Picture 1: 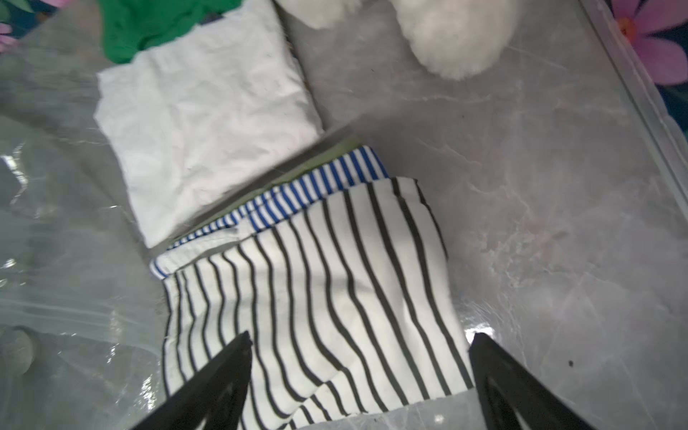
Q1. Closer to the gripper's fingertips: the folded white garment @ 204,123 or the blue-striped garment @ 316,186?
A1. the blue-striped garment

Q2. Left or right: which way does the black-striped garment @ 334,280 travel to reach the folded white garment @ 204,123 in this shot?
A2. left

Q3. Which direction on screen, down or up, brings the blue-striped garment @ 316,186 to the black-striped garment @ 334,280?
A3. down

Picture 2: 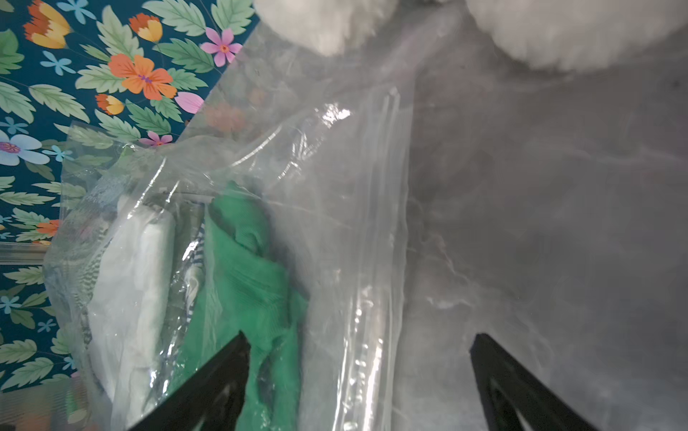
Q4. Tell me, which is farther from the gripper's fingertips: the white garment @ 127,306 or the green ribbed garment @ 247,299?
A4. the white garment

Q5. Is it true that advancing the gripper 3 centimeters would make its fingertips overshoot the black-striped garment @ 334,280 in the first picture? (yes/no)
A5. no

